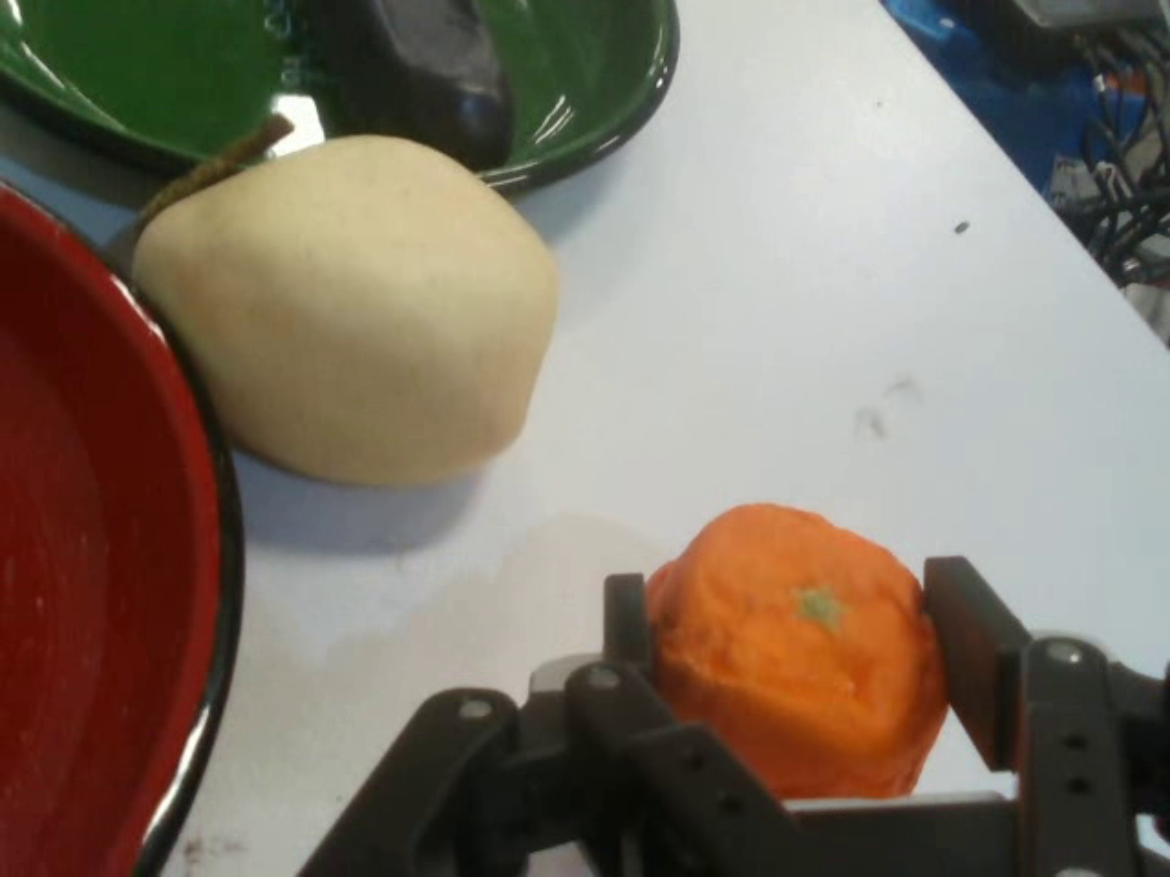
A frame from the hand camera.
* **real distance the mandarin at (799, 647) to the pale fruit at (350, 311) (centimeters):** 10.7
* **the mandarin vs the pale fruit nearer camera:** mandarin
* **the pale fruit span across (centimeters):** 8.8
